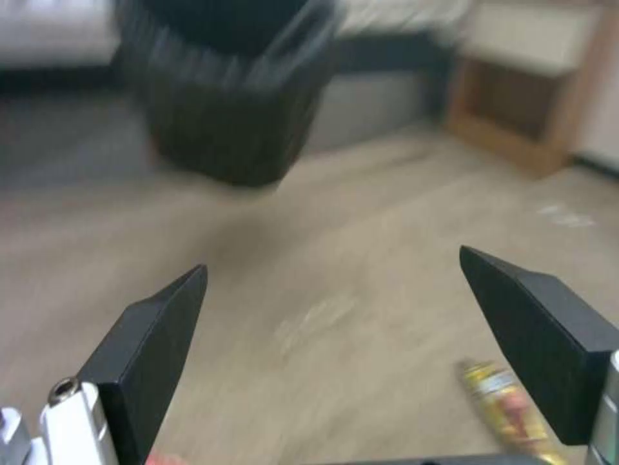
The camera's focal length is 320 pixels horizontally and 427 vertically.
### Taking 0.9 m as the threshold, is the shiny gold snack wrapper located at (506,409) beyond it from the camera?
no

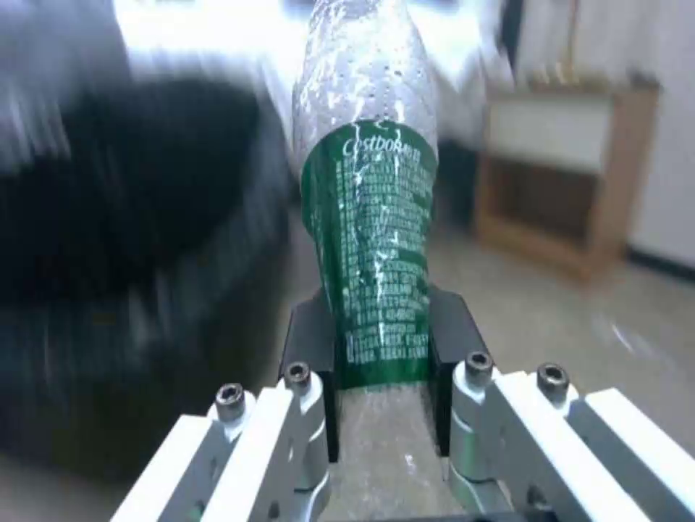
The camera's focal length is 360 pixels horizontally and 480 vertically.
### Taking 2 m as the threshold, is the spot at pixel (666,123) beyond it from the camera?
no

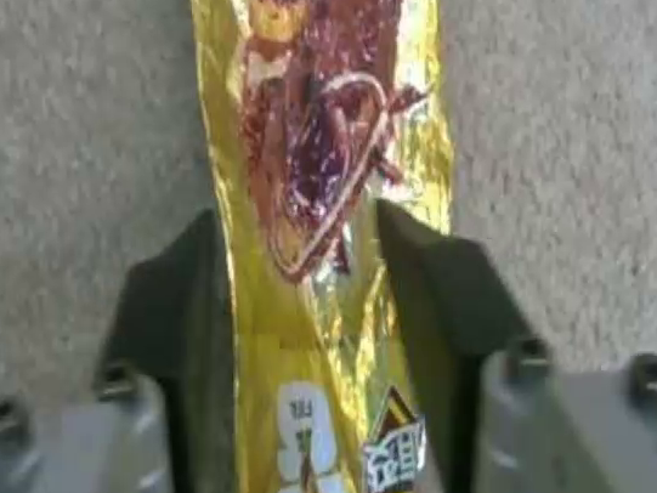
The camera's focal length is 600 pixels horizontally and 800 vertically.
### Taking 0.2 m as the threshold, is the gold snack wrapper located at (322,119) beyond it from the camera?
no

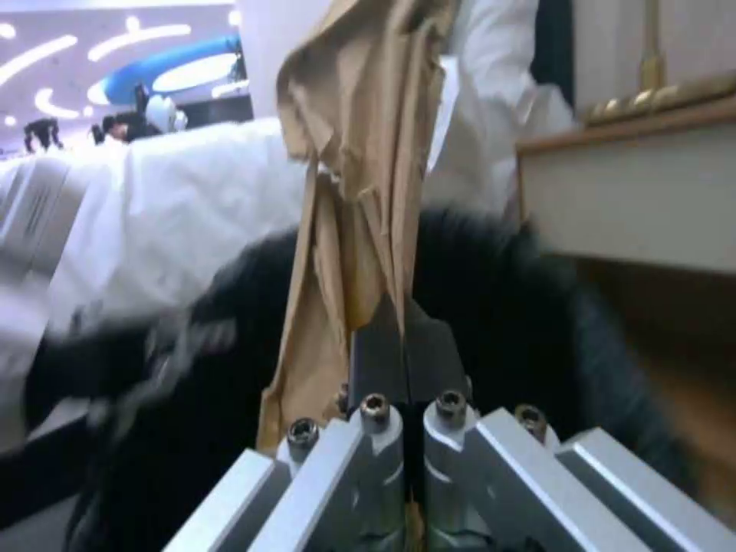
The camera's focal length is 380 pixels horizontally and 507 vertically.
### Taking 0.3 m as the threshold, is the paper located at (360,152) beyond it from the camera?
no

